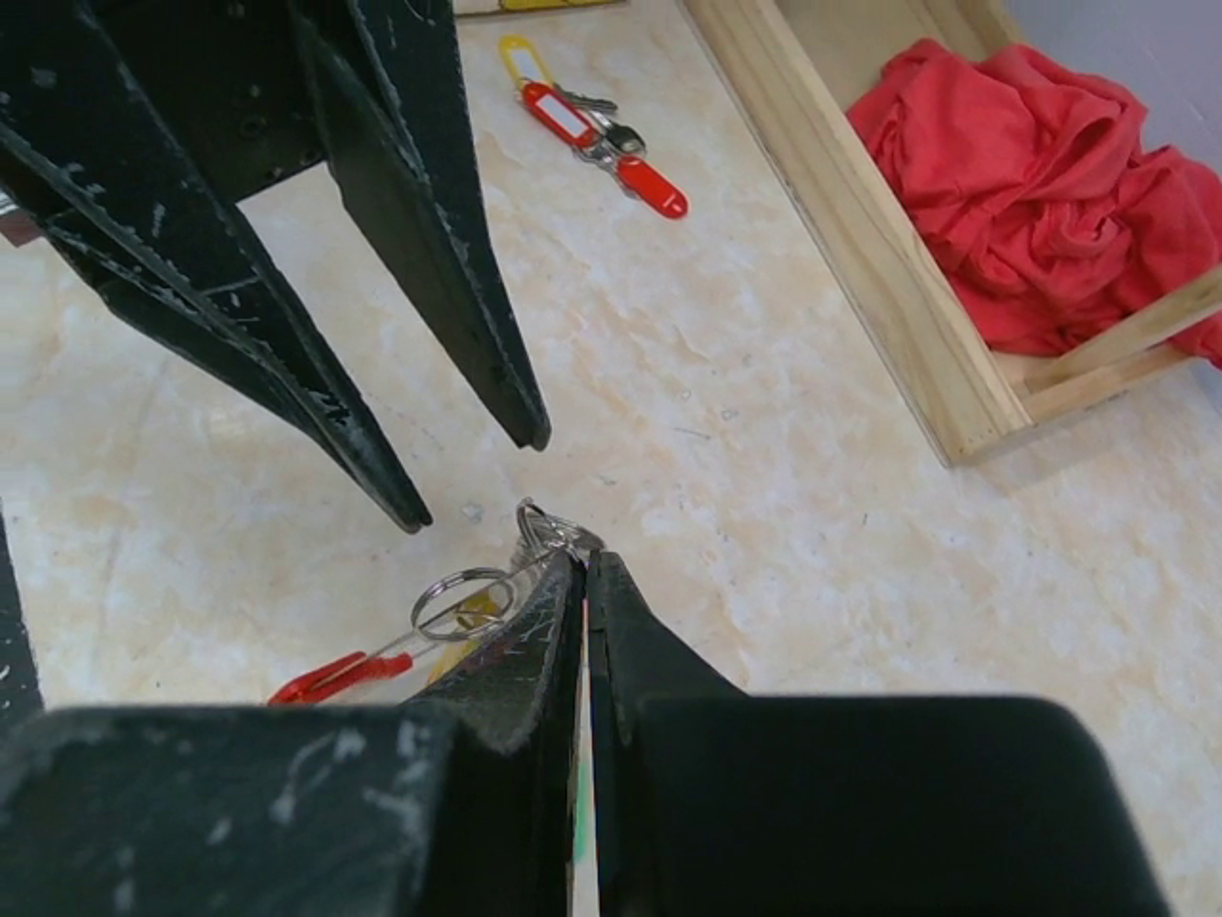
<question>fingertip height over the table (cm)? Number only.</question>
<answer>17</answer>
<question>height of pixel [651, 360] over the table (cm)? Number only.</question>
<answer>0</answer>
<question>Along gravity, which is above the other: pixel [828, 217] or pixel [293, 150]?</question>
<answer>pixel [293, 150]</answer>
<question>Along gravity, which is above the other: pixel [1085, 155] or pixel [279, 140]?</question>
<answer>pixel [279, 140]</answer>
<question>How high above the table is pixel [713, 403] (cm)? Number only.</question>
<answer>0</answer>
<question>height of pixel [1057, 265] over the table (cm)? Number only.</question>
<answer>7</answer>
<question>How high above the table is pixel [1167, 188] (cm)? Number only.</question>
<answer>10</answer>
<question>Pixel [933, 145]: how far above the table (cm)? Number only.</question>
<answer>7</answer>
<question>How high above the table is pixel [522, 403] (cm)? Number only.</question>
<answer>19</answer>
